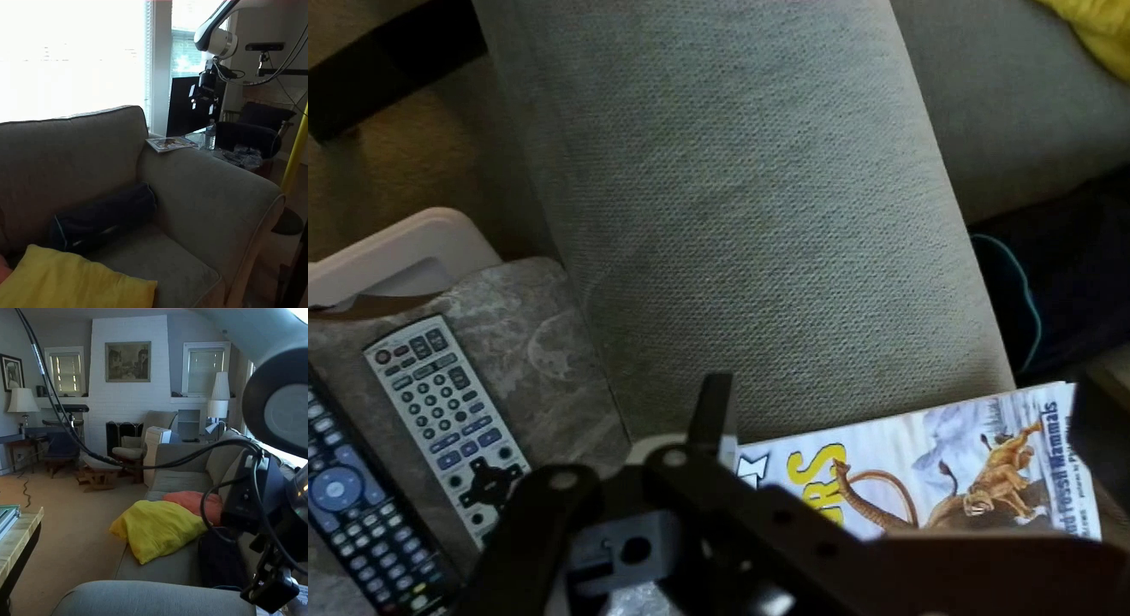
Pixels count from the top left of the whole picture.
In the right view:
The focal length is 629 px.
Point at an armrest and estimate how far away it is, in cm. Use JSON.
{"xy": [751, 213], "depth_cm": 33.7}
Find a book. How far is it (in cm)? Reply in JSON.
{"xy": [965, 470], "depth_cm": 35.7}
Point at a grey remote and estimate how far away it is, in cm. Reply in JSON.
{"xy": [446, 420], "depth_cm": 39.6}
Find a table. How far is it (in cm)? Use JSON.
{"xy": [536, 333], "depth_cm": 43.4}
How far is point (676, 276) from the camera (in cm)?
33.7
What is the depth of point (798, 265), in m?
0.341
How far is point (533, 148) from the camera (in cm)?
37.2
